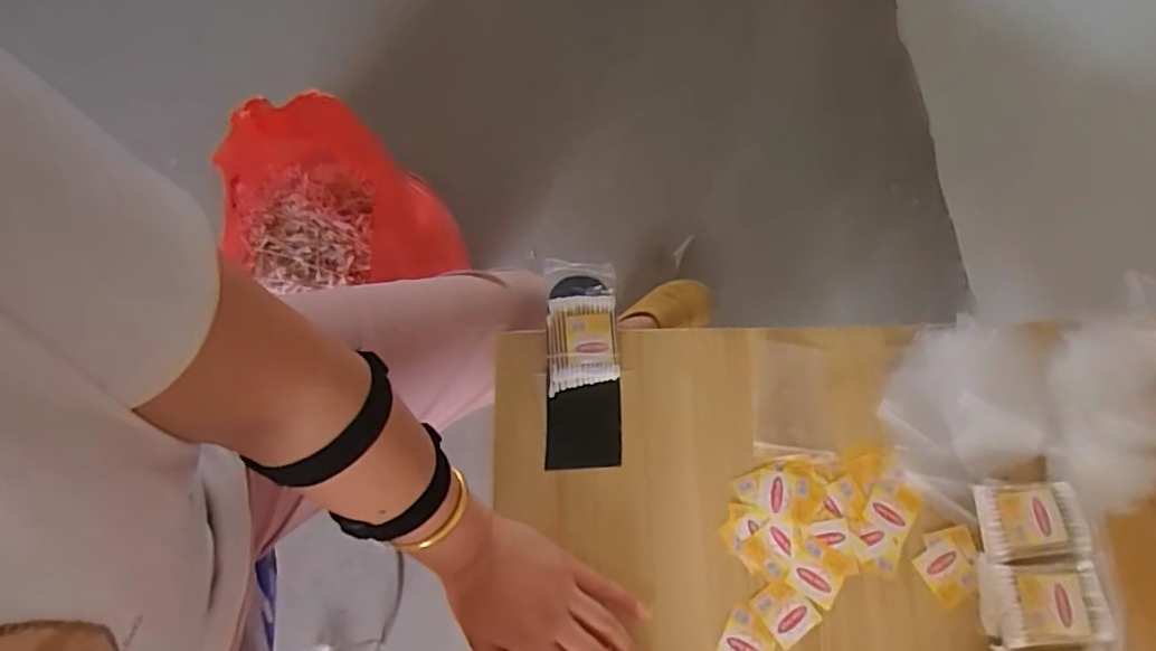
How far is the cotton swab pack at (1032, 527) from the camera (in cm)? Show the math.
Edge pixels: (978, 524), (1087, 524)
Real size ≈ 8.5 cm
Apparent size = 1087 - 978 = 109 px
Focal length ≈ 660 px
Depth = focal length * real size / apparent size = 660 * 8.5 / 109 = 51.5 cm
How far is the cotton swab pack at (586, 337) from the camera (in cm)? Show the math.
Edge pixels: (576, 263), (582, 387)
Real size ≈ 10.8 cm
Apparent size = sqrt((582 - 576)^2 + (387 - 263)^2) = 124 px
Depth = focal length * real size / apparent size = 660 * 10.8 / 124 = 57.5 cm
